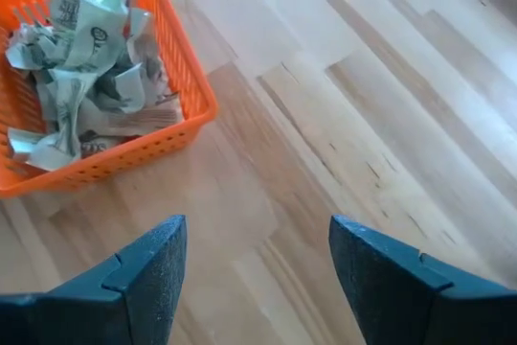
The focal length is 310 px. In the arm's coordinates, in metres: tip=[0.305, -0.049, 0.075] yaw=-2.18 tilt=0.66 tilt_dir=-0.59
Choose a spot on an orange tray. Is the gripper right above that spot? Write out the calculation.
Orange tray: pixel (1, 102)
Where the gripper would land: (251, 245)
Error right in the picture ~ -0.140 m
Error up in the picture ~ 0.073 m
Picture right, in the arm's axes = (cos(yaw), sin(yaw)) = (cos(-2.18), sin(-2.18)) = (-0.572, -0.820)
Picture up, in the arm's axes = (-sin(yaw), cos(yaw)) = (0.820, -0.572)
Move = error right * picture right + error up * picture up = -0.140 * (-0.572, -0.820) + 0.073 * (0.820, -0.572) = (0.140, 0.073) m
New position = tip + move = (0.305, -0.049) + (0.140, 0.073) = (0.445, 0.024) m
Length of the move = sqrt(0.140**2 + 0.073**2) = 0.158 m
Lined up (within 0.02 m)? 0.158 >= 0.02, so no
